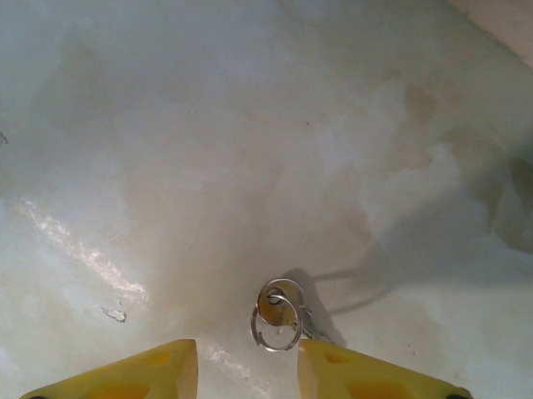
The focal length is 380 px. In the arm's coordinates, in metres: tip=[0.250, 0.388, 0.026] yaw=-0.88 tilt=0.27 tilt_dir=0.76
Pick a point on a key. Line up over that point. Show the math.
Key: pixel (276, 310)
Spot straight below the gripper: (249, 326)
Error right in the picture ≈ 0.009 m
Error up in the picture ≈ 0.006 m
Picture right, in the arm's axes = (cos(yaw), sin(yaw)) = (cos(-0.88), sin(-0.88)) = (0.637, -0.771)
Picture up, in the arm's axes = (-sin(yaw), cos(yaw)) = (0.771, 0.637)
Move = error right · picture right + error up · picture up = 0.009 · (0.637, -0.771) + 0.006 · (0.771, 0.637) = (0.010, -0.003) m
New position = tip + move = (0.250, 0.388) + (0.010, -0.003) = (0.260, 0.385) m
Length of the move = √(0.010² + (-0.003)²) = 0.010 m
Already lined up (within 0.02 m)? 0.010 < 0.02, so yes
